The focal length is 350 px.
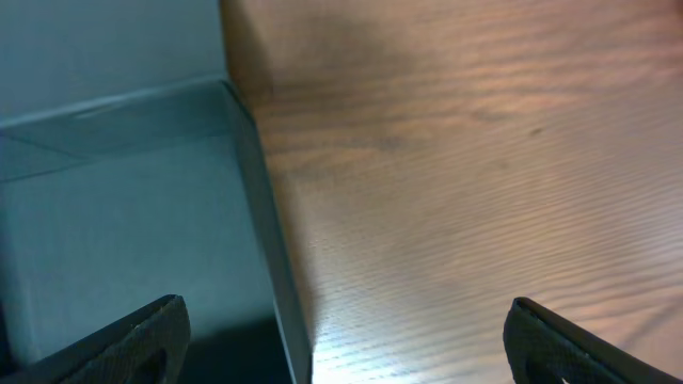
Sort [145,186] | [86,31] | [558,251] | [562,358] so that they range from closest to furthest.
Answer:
[562,358] → [86,31] → [145,186] → [558,251]

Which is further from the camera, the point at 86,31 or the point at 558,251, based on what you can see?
the point at 558,251

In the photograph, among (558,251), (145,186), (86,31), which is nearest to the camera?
(86,31)

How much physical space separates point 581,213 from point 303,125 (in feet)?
0.75

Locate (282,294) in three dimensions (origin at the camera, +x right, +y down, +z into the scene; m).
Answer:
(-0.036, 0.059, 0.200)

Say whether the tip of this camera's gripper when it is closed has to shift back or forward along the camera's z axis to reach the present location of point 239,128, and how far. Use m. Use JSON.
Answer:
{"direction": "forward", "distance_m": 0.106}

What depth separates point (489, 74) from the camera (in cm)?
27.6

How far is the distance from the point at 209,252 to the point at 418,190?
0.16 meters

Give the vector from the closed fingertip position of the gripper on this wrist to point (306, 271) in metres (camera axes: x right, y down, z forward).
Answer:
(-0.026, 0.024, 0.157)

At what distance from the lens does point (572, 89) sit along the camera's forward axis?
0.28 meters

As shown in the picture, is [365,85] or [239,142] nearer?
[239,142]

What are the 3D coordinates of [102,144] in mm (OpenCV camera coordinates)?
(-155, -31, 221)

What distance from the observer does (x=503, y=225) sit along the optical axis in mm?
267

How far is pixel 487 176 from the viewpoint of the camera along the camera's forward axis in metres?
0.27

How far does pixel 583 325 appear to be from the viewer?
26.6 cm

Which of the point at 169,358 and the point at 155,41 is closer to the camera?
the point at 169,358

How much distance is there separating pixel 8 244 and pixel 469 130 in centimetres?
34.3

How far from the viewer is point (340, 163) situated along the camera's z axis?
0.857 ft

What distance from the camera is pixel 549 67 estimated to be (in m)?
0.28

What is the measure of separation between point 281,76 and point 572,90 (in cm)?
23.5

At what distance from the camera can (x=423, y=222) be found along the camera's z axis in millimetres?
262

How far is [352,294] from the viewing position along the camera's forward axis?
0.833ft

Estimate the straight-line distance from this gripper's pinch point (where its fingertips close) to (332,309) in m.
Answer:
0.17

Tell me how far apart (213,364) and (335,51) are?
0.810 feet

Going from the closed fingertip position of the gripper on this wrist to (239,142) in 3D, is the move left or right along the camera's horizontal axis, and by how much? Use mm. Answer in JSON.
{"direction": "left", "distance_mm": 58}

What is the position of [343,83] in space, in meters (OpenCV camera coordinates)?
(-0.001, -0.084, 0.267)

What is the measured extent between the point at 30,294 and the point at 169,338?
231 mm
